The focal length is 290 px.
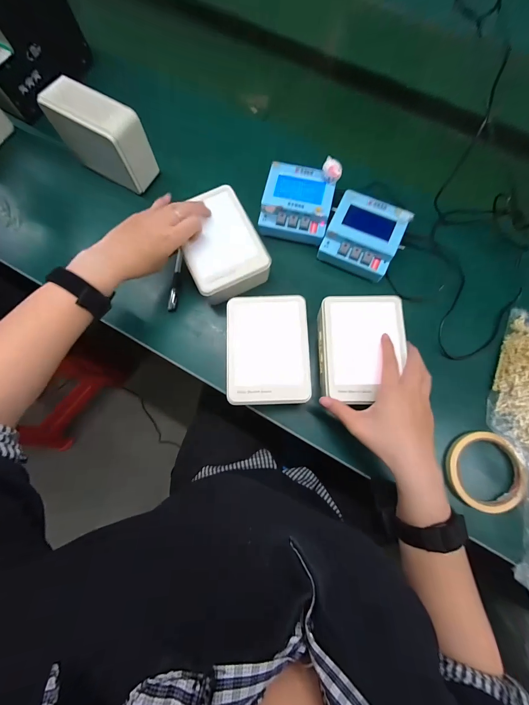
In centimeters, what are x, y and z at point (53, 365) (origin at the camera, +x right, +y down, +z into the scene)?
(-23.0, 1.5, 31.6)

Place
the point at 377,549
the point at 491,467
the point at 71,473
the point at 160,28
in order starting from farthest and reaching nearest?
the point at 71,473, the point at 160,28, the point at 491,467, the point at 377,549

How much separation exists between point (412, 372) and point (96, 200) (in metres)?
0.592

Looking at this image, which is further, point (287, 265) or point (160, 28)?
point (160, 28)

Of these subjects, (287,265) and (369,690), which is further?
(287,265)

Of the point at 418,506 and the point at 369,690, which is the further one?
the point at 418,506

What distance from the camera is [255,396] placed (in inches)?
14.01

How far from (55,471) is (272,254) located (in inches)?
41.17

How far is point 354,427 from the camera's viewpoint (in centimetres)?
32.7

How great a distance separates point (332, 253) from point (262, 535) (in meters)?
0.365

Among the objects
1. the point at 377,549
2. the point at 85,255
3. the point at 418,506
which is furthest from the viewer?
the point at 85,255

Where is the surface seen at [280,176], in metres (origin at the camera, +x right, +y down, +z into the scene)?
(0.024, -0.264, 0.435)

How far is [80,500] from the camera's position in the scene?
1043 millimetres

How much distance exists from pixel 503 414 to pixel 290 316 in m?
0.308

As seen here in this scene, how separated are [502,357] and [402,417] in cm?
21.3

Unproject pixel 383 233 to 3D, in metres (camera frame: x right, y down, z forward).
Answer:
(0.169, -0.169, 0.411)

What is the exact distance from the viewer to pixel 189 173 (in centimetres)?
61.3

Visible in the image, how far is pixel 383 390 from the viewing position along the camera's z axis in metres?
0.332

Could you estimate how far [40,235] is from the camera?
1.669ft

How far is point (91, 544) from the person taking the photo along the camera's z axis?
0.686 ft

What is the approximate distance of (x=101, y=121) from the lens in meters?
0.395

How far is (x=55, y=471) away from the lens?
3.206 ft

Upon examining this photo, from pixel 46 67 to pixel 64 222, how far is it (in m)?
0.255
